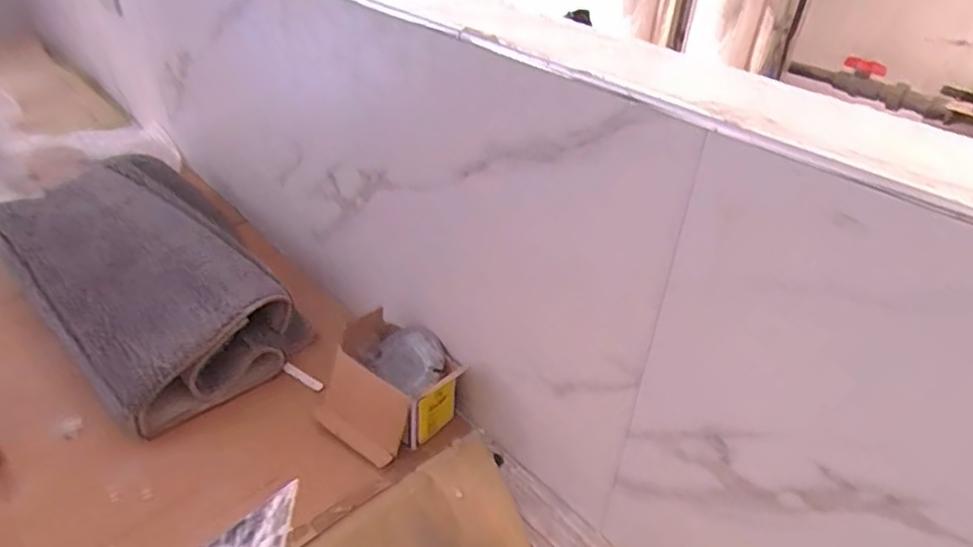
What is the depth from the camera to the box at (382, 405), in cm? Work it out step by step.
Edge pixels: (341, 337), (453, 416)
Actual size parallel to the image plane ≈ 17.8 cm
Apparent size = √((453 - 341)² + (416 - 337)²) = 137 px
Focal length ≈ 620 px
Distance = focal length × actual size / apparent size = 620 × 17.8 / 137 = 80.6 cm
